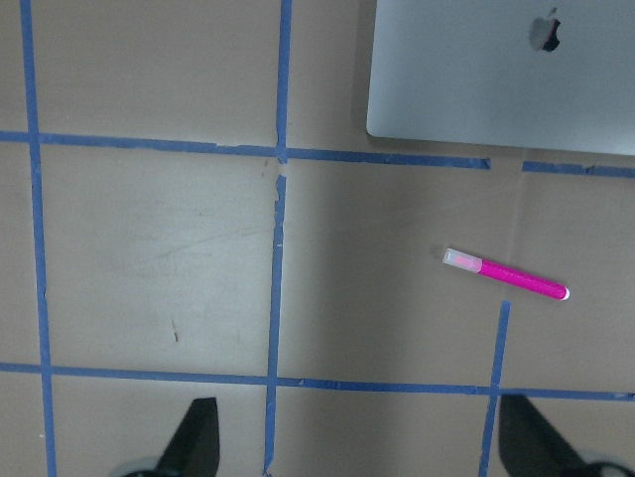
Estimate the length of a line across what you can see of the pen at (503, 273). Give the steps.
True size ≈ 14.0 cm
Endpoints: (443, 254), (570, 295)
Size in the image = sqrt((570 - 443)^2 + (295 - 254)^2) = 133 px
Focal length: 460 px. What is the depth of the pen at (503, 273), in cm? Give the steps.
Distance from the camera = focal length * true size / size in the image = 460 * 14.0 / 133 = 48.4 cm
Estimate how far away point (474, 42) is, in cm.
42.3
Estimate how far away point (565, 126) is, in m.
0.438
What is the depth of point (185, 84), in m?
0.436
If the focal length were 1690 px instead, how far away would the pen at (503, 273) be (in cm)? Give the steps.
Distance from the camera = focal length * true size / size in the image = 1690 * 14.0 / 133 = 177.9 cm
